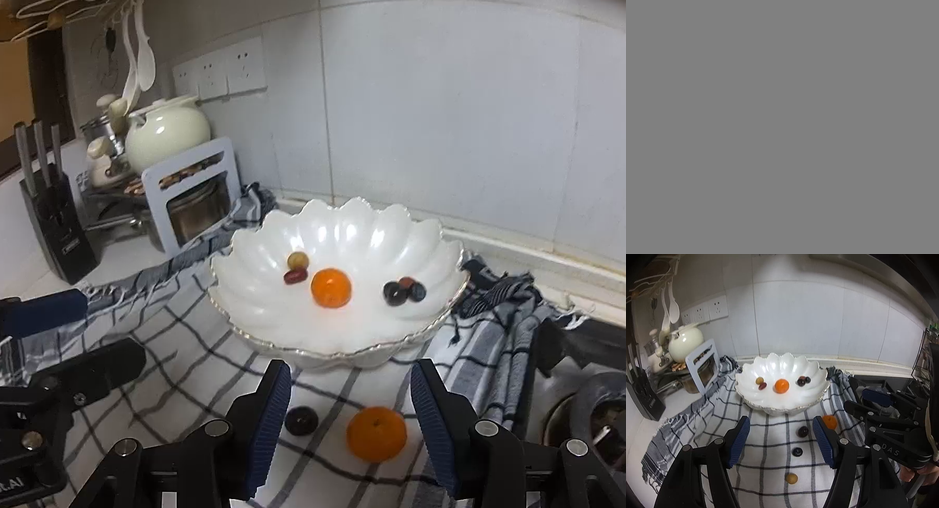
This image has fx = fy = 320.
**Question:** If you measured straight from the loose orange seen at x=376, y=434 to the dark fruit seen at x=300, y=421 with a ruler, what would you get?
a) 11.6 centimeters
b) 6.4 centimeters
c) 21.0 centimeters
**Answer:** b)

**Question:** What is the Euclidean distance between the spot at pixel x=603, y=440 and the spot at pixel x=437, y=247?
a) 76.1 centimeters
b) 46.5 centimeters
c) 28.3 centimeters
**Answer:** c)

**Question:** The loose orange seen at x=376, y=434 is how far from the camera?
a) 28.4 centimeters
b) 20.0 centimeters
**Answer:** b)

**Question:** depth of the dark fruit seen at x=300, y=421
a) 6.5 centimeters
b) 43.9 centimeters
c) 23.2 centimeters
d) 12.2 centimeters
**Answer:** c)

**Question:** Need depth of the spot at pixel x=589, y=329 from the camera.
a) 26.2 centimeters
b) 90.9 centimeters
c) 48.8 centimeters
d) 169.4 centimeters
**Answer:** a)

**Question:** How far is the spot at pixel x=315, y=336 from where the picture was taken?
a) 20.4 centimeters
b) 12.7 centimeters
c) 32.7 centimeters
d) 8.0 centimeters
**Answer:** c)

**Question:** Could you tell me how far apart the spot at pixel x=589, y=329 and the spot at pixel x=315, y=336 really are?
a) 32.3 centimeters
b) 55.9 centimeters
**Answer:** a)

